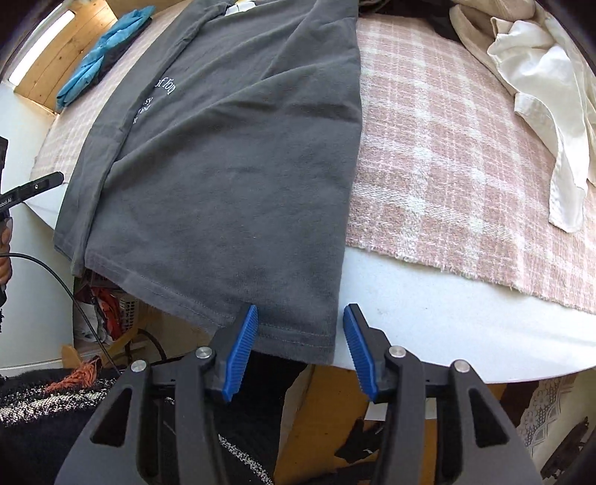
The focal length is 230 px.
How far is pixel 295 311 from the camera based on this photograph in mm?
116

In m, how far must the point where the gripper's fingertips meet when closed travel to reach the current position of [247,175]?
0.087

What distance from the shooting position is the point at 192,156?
13.8 centimetres

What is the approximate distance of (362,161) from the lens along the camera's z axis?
0.432ft

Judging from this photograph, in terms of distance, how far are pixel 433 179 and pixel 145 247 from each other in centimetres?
19.8

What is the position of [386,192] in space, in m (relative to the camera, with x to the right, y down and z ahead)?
(0.052, -0.034, 0.127)

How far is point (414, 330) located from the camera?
11.6 centimetres

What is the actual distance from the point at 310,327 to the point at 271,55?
211 mm

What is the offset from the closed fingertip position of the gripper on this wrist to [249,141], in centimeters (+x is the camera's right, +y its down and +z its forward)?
(-3.3, -10.6, 0.4)

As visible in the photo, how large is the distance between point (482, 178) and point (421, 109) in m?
0.067

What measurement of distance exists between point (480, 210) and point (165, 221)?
211mm

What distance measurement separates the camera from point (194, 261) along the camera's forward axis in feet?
0.422

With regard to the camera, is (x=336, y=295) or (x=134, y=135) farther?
(x=134, y=135)

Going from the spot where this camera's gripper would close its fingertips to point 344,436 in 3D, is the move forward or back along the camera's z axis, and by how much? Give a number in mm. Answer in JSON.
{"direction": "forward", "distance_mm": 353}

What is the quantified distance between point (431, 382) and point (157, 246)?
6.56 inches

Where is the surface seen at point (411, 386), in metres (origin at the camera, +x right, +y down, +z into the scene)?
(0.035, 0.042, 0.055)

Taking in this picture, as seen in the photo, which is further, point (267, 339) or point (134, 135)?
point (134, 135)

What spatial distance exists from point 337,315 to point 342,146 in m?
0.098

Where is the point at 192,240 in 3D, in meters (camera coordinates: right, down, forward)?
(-0.065, -0.006, 0.130)

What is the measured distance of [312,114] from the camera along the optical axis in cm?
12.9

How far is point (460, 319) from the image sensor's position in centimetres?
11.1

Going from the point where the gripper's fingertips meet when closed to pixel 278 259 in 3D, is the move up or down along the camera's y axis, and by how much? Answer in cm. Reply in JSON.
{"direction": "up", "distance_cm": 3.1}

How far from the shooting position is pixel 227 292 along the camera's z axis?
12.3 cm

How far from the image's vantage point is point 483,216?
11.4cm
